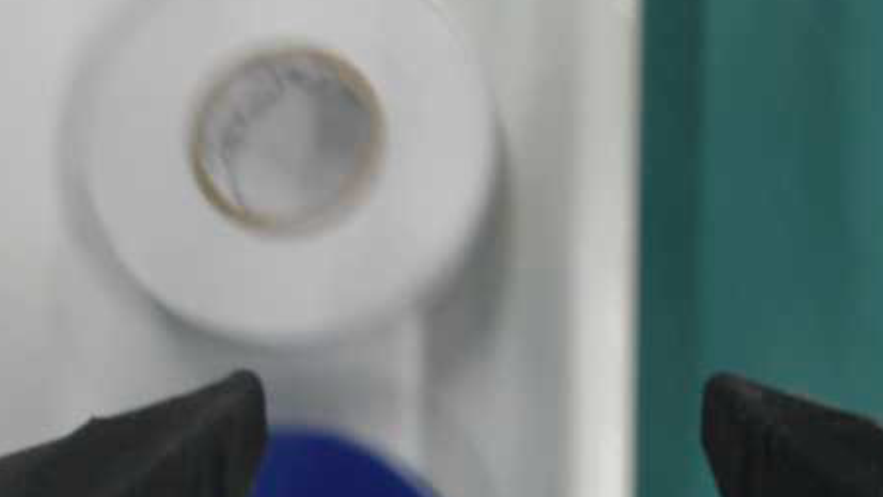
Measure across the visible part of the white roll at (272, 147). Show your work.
Real size ≈ 7.5 cm
Edge pixels: (107, 230), (469, 49)
Size in pixels = √((469 − 107)² + (230 − 49)²) = 405 px
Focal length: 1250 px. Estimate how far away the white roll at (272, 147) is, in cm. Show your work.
Depth = focal length × real size ÷ size in pixels = 1250 × 7.5 ÷ 405 = 23.1 cm
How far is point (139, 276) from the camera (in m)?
0.231
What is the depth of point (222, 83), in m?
0.233
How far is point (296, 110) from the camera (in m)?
0.242
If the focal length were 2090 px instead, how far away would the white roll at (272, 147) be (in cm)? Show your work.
Depth = focal length × real size ÷ size in pixels = 2090 × 7.5 ÷ 405 = 38.7 cm
